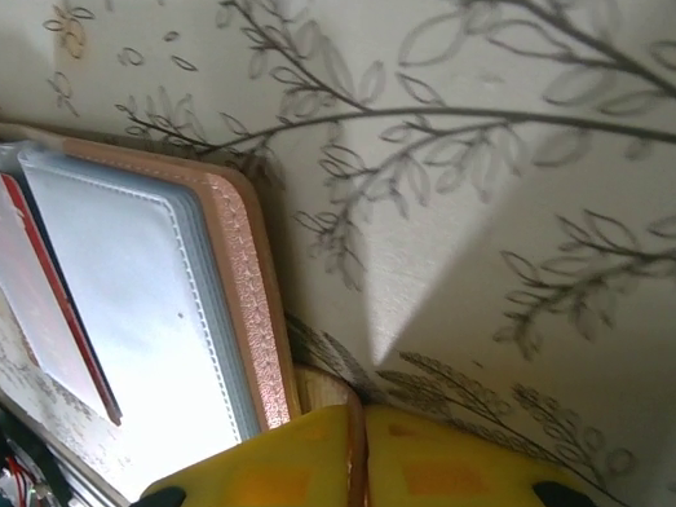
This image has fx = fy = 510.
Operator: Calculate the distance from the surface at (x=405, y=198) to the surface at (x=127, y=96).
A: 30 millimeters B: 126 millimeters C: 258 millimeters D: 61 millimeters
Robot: D
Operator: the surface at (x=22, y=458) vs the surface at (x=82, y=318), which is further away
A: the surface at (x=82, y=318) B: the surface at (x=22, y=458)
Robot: B
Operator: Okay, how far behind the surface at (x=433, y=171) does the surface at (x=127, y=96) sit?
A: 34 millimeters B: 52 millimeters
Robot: A
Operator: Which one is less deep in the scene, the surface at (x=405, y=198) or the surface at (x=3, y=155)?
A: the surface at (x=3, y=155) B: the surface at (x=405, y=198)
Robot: B
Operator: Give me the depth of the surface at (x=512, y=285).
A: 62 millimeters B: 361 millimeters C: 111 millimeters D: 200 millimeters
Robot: A
